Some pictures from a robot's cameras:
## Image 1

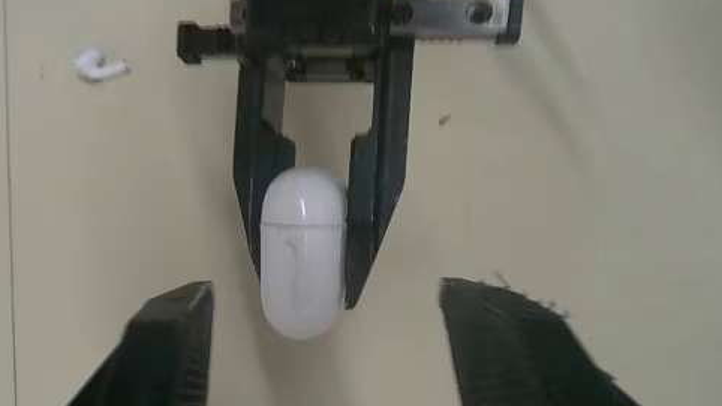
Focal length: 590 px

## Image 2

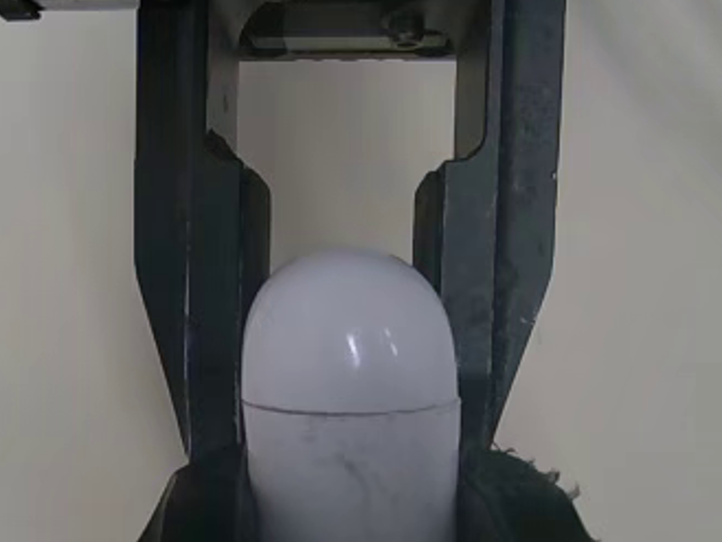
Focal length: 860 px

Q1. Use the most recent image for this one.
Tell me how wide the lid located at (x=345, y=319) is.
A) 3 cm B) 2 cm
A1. B

